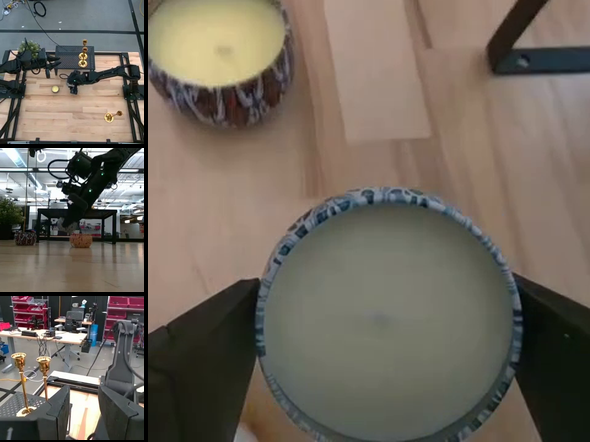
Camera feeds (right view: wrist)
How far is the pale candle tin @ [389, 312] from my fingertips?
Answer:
0.017 metres.
